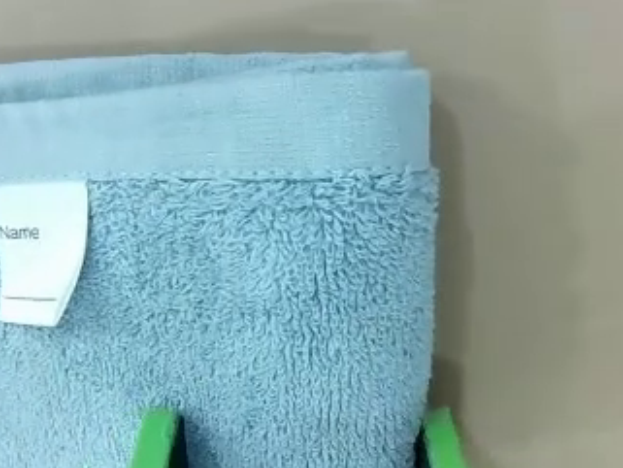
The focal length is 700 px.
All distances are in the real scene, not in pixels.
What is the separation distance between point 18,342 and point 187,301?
0.05 metres

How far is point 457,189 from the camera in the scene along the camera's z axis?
14.5 cm

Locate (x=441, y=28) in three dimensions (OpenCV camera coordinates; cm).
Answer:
(2.7, -4.2, 13.9)

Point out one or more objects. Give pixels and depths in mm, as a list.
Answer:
- towel (224,191): 127 mm

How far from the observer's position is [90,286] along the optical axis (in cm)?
14.4

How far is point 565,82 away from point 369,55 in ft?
0.14

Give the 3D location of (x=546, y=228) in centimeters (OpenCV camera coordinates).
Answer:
(4.9, -0.1, 14.1)

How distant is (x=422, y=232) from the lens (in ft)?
0.41

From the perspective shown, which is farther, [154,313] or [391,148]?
[154,313]

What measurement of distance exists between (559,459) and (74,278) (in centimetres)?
11.6

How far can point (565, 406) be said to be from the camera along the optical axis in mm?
148

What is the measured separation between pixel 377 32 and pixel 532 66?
33 millimetres

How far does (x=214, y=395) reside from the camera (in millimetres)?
137

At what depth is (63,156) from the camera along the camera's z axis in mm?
139

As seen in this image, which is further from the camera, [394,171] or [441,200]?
[441,200]

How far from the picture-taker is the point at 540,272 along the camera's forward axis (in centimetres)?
14.3

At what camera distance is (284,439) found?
0.13 metres
